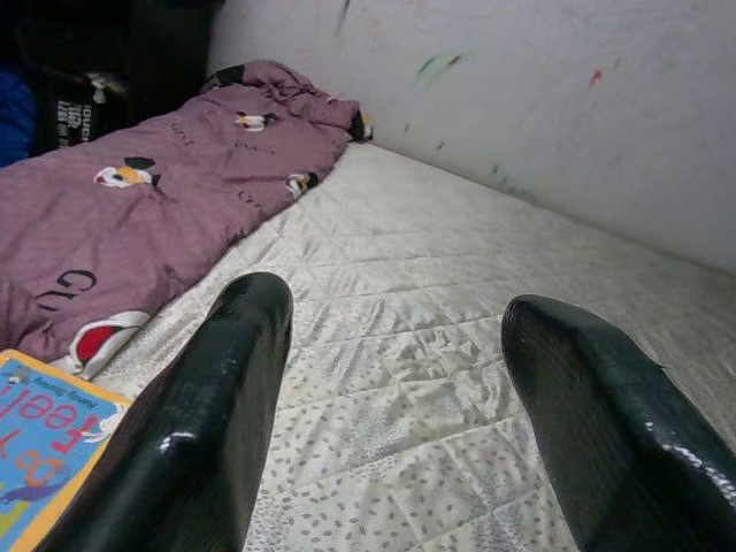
**Question:** Which has more distance from the camera: the spot at pixel x=308, y=441 or the spot at pixel x=304, y=101?
**Answer:** spot at pixel x=304, y=101

**Question:** Out of the spot at pixel x=522, y=276 and the spot at pixel x=338, y=377, which is closer in?
**Answer:** spot at pixel x=338, y=377

**Question:** Not the pixel distance, the real one: how far is the spot at pixel x=8, y=263 from the spot at pixel x=338, y=377, in meters?
**Answer:** 0.428

**Question:** checking depth order, the spot at pixel x=711, y=308 or the spot at pixel x=334, y=427 nearer the camera?
**Answer:** spot at pixel x=334, y=427

**Question:** From the camera, how far is the spot at pixel x=8, y=263, in meters?
**Answer:** 0.568

